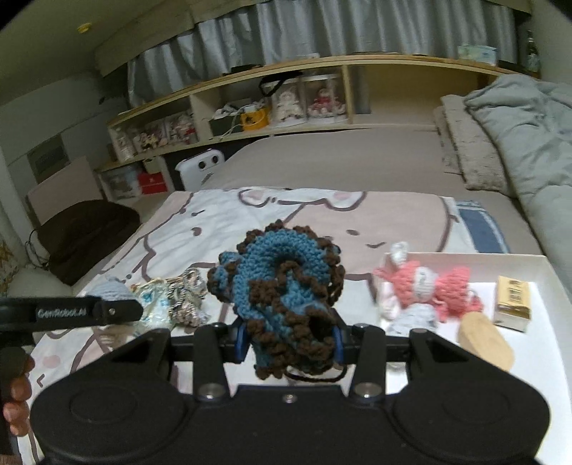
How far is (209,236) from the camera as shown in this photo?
1.662ft

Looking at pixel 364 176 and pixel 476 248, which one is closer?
pixel 476 248

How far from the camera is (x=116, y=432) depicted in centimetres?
3.4

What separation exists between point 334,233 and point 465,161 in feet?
1.436

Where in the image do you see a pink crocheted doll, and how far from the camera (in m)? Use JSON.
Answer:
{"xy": [425, 286], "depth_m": 0.281}

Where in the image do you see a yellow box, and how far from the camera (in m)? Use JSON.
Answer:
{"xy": [513, 304], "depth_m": 0.237}

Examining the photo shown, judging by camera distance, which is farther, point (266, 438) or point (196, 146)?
point (196, 146)

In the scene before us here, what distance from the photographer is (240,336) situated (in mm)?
100

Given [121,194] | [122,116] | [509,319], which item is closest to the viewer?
[509,319]

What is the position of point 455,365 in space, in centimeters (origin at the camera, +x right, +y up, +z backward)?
(4.6, -3.3, -5.9)

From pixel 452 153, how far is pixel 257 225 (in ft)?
1.995

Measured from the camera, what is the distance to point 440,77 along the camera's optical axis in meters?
0.869

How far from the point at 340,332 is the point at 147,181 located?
5.390 ft

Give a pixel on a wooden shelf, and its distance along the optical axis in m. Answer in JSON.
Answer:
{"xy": [310, 126], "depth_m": 0.993}

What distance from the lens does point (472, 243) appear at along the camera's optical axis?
0.360 m

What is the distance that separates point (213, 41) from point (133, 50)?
58.6 centimetres

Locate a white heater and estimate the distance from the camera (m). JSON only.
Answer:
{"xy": [200, 167], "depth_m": 1.054}

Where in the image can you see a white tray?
(536, 264)

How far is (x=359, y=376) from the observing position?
0.201 feet

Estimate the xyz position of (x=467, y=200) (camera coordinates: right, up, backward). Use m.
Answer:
(0.401, 0.107, -0.507)

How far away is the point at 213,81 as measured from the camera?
0.930m

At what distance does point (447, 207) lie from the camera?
444 mm

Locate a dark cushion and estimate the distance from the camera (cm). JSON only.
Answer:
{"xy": [85, 233], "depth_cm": 87.0}
